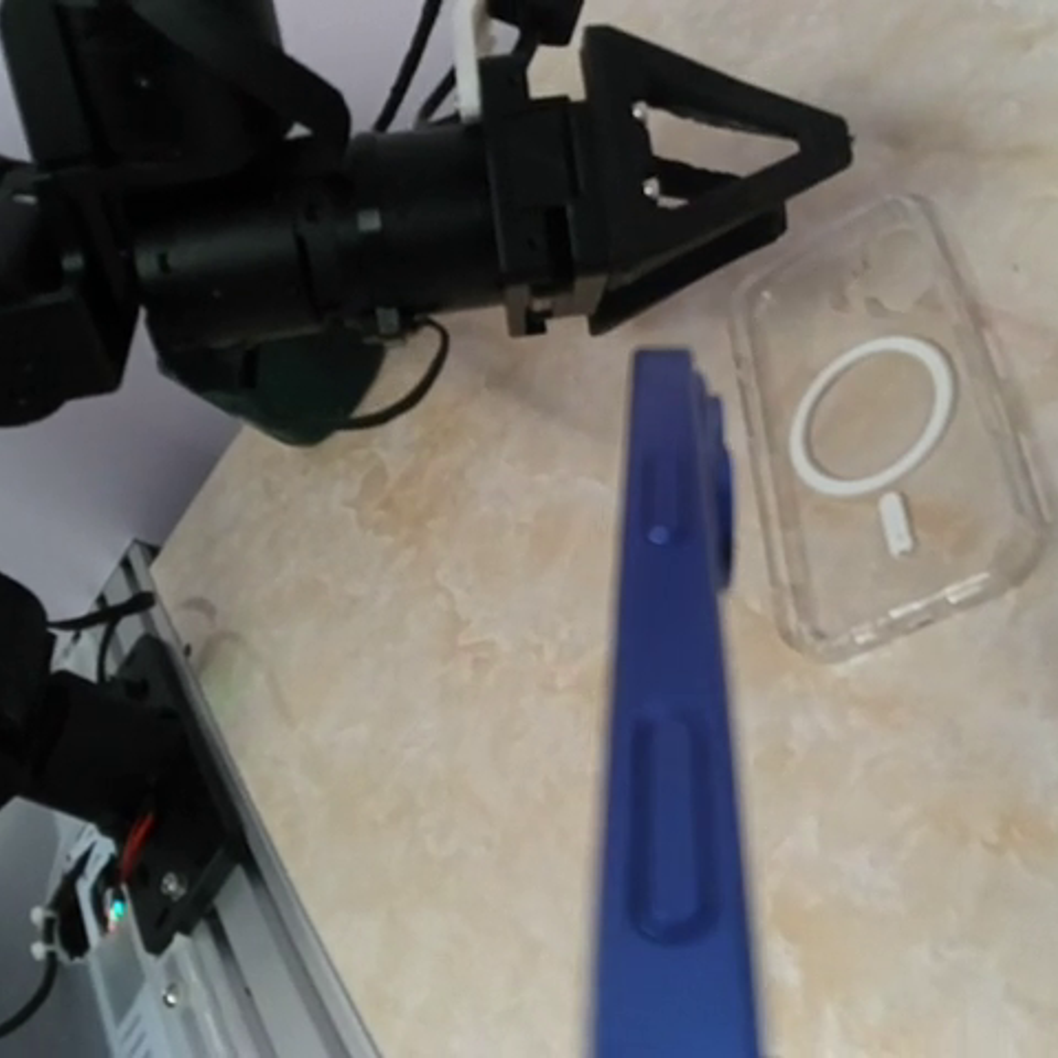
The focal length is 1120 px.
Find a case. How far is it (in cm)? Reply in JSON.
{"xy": [893, 430], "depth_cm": 32.6}
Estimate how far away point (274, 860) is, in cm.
42.6
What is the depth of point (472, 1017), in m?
0.32
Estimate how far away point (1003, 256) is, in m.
0.33
